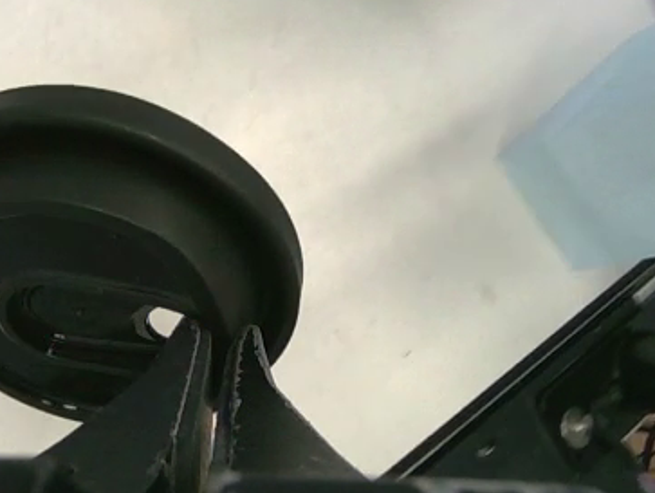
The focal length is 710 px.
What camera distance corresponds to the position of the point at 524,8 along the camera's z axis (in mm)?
617

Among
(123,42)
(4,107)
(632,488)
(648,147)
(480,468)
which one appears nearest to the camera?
(4,107)

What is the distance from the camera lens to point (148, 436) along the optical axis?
8.3cm

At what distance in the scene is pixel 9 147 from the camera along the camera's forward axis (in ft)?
0.41

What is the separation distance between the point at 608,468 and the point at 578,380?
7.3 centimetres

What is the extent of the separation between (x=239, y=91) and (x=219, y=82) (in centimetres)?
1.5

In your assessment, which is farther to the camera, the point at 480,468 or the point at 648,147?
the point at 480,468

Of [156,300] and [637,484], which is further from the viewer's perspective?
[637,484]

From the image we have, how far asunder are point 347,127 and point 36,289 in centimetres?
38.7

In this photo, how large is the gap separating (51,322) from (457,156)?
44.1 centimetres

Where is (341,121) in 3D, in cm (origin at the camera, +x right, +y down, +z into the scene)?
(0.9, -8.8, 51.1)

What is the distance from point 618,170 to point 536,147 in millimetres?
61

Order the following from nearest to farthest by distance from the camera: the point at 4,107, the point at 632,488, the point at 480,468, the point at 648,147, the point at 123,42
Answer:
the point at 4,107, the point at 123,42, the point at 648,147, the point at 480,468, the point at 632,488

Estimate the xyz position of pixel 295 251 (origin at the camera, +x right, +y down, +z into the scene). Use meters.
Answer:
(-0.007, 0.001, 0.145)

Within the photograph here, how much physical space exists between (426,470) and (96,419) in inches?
17.40

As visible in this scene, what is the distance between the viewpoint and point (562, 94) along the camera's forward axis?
62.1cm

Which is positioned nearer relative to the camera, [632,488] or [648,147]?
[648,147]

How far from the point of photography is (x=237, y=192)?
0.428 feet

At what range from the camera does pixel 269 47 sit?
1.618ft

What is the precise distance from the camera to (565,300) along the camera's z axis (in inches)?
23.02

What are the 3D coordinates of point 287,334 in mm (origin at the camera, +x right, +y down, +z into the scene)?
(-9, 20, 159)

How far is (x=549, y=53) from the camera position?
62.2 cm

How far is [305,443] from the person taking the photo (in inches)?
3.29
